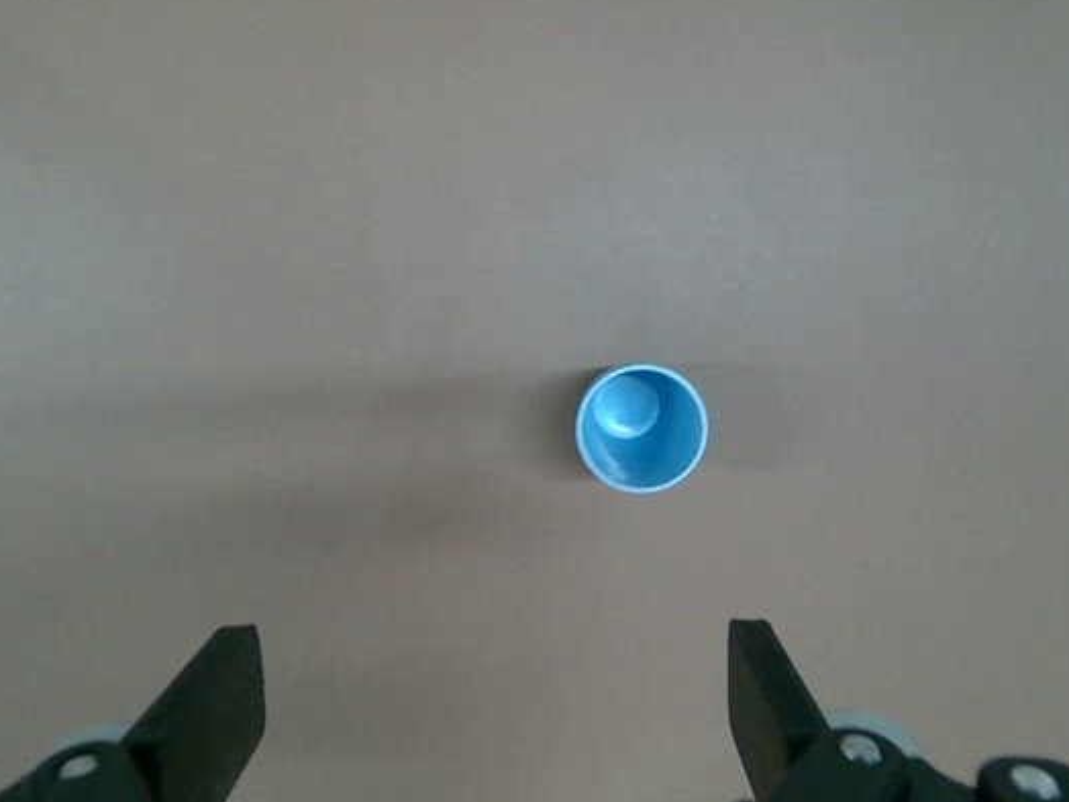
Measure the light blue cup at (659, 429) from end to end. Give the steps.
True size ≈ 8.9 cm
Opposite edges: (576, 429), (706, 429)
Size in pixels = 706 − 576 = 130 px
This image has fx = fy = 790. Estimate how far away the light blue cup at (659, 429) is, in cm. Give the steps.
Distance from the camera = focal length × true size / size in pixels = 790 × 8.9 / 130 = 54.1 cm
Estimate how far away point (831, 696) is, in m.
0.592
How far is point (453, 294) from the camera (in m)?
0.576
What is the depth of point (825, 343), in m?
0.575
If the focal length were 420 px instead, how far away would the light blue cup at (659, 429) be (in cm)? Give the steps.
Distance from the camera = focal length × true size / size in pixels = 420 × 8.9 / 130 = 28.8 cm
